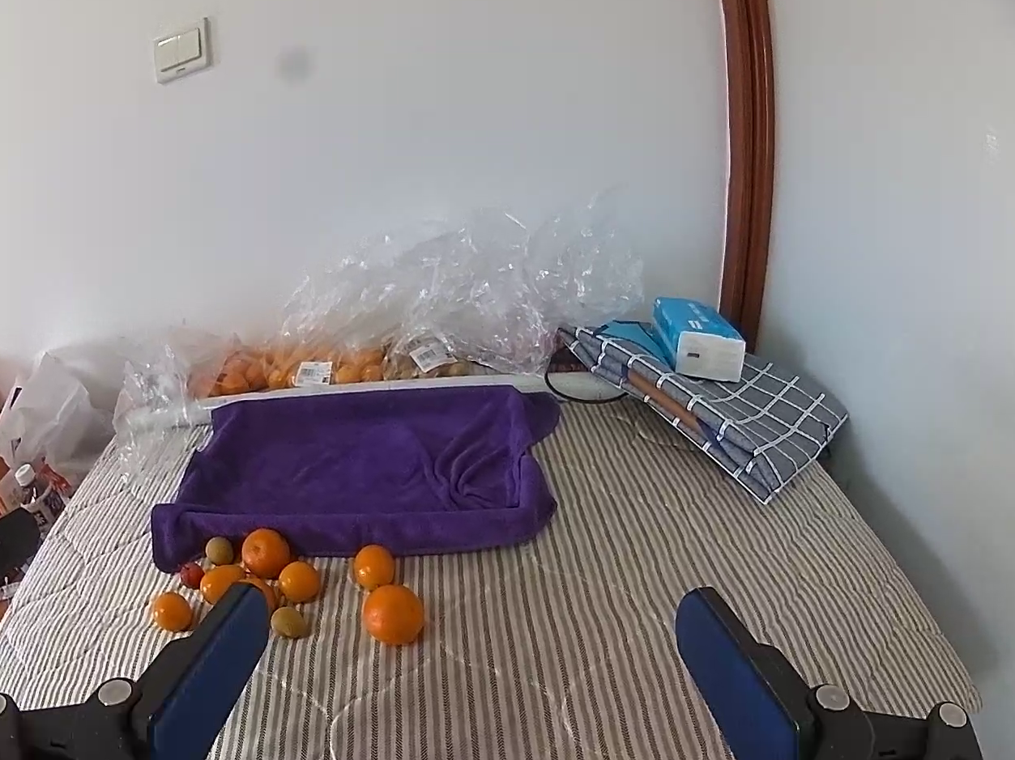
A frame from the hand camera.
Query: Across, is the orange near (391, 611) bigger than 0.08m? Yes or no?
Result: no
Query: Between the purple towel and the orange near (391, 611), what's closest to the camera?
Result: the orange
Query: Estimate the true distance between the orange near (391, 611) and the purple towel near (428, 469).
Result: 0.182m
